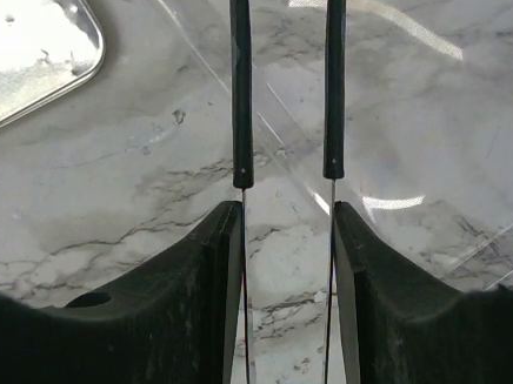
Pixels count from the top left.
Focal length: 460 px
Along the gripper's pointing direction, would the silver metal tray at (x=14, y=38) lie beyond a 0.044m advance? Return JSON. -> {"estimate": true}
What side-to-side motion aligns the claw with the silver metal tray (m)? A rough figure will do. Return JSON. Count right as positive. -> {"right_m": -0.13}
